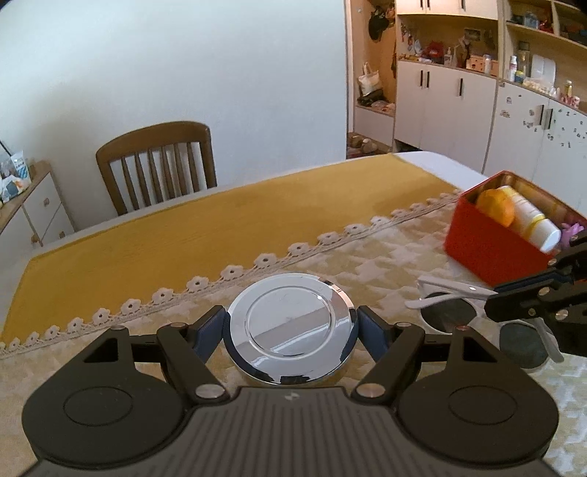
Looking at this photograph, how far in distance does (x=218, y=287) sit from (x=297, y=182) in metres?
0.21

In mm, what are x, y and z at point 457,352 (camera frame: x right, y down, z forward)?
(54, 35, 72)

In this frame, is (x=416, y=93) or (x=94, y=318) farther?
(x=416, y=93)

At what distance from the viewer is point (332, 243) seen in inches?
11.10

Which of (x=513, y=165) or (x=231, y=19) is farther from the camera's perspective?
(x=513, y=165)

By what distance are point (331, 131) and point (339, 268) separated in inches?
43.07

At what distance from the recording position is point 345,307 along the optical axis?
147 mm

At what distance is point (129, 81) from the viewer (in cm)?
69.9

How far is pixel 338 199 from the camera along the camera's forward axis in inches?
13.99

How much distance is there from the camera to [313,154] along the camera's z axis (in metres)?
1.22

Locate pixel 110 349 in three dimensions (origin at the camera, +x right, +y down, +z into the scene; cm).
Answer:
(-6.3, 3.7, 7.6)

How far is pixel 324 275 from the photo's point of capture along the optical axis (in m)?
0.25

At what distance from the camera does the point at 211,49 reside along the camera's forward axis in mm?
770

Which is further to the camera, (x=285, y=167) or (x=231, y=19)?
(x=285, y=167)

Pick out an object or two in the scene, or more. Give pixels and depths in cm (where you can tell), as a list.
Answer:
- sunglasses (451, 305)
- round chrome compact (292, 332): 13.5 cm
- yellow cloth (220, 228): 31.5 cm
- wooden chair (156, 165): 88.9 cm

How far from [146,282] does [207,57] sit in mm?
897

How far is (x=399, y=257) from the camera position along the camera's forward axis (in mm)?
262

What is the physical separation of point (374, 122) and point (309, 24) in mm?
1895
